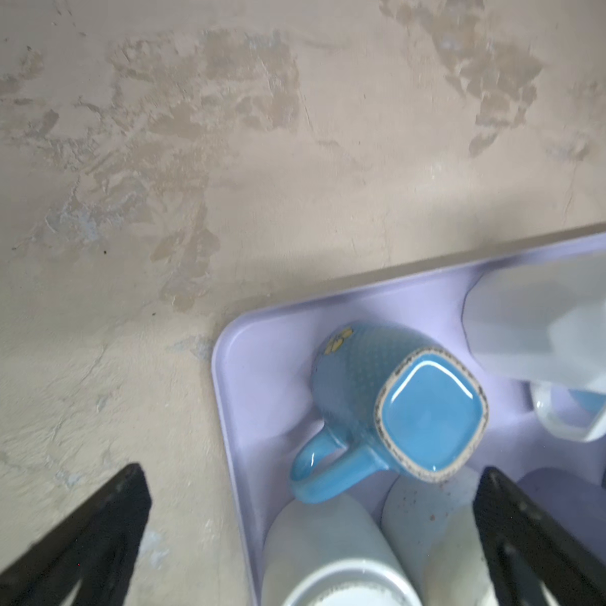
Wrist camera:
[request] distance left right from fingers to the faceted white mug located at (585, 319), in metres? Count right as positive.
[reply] 0.140
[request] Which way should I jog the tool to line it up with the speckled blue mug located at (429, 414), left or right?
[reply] right
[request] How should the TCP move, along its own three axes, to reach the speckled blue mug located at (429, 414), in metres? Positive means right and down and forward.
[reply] 0.053, 0.027, 0.051
